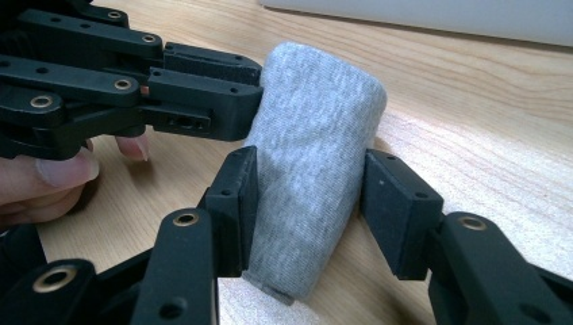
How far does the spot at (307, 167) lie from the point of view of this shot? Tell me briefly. Maybe 8.7 cm.
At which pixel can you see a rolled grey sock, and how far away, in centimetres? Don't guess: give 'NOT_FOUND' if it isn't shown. (318, 102), 8.8 cm
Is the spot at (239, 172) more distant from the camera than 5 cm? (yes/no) Yes.
